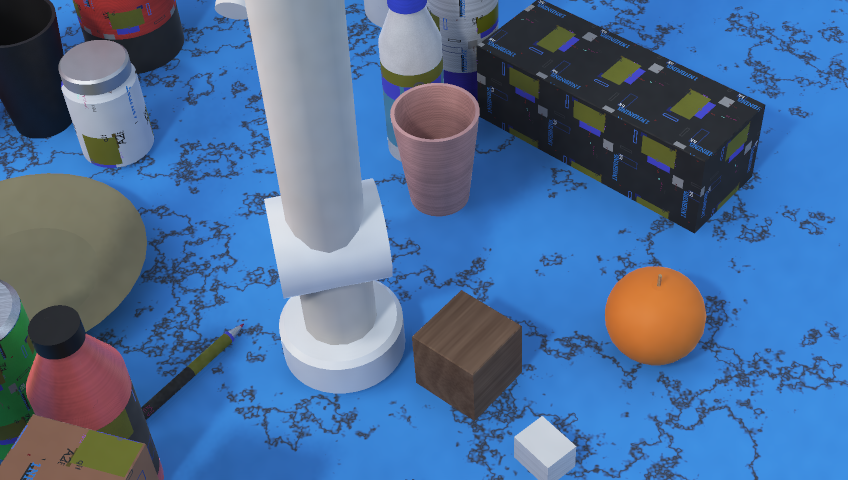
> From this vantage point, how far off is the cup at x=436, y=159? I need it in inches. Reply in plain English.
37.7 inches from the camera.
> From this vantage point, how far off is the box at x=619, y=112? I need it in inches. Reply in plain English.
38.2 inches from the camera.
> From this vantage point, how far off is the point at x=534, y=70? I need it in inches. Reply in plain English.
39.7 inches from the camera.
